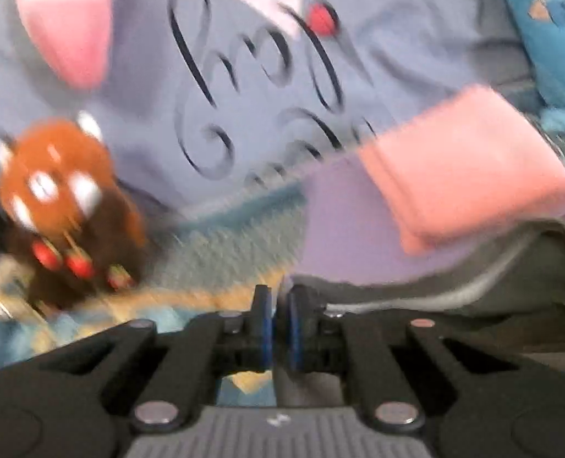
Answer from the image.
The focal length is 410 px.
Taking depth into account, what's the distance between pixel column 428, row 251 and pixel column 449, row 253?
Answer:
1.7 centimeters.
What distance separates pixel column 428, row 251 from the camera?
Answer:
29.3 centimeters.
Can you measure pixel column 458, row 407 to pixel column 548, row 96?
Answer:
54.7 centimeters.
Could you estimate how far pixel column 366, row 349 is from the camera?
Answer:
8.9 centimeters.
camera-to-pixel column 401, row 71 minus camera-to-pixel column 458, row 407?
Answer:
43.6 centimeters.
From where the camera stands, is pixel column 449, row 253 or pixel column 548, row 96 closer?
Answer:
Pixel column 449, row 253.
